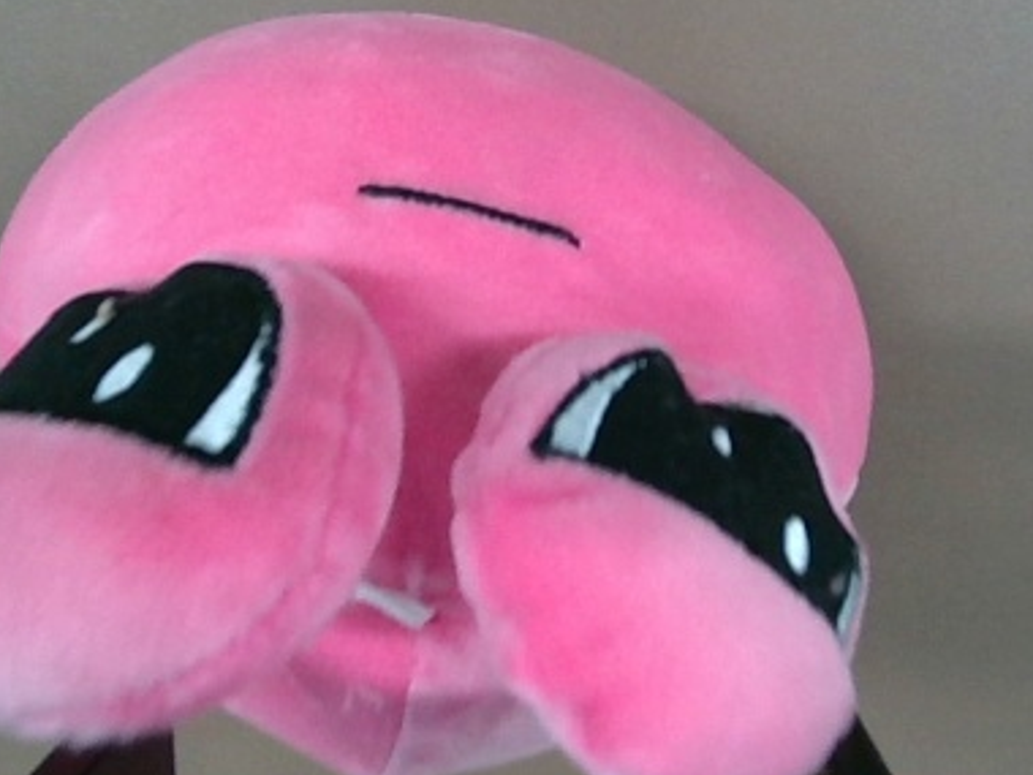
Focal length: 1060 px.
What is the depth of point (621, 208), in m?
0.175
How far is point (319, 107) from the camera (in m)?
0.173
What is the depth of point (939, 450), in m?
0.310
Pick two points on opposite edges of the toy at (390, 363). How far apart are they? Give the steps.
Real size ≈ 13.3 cm
Edge pixels: (345, 774), (429, 17)
Apparent size = √((429 - 345)² + (774 - 17)²) = 762 px
